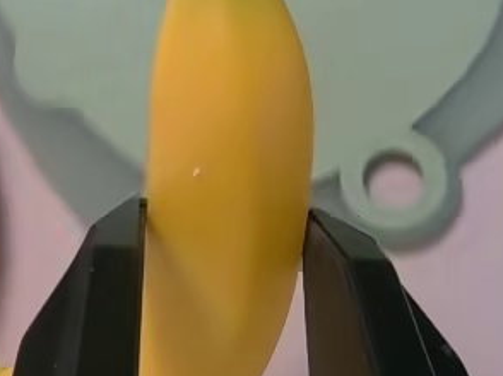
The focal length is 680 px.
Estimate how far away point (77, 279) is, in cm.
10.1
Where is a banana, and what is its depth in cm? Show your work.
Location: (221, 209)
Edges: (146, 211), (304, 219)
Span in pixels = sqrt((304 - 146)^2 + (219 - 211)^2) = 158 px
True span ≈ 2.9 cm
Depth = focal length * true span / span in pixels = 680 * 2.9 / 158 = 12.5 cm
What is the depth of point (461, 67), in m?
0.221
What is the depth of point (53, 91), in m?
0.273
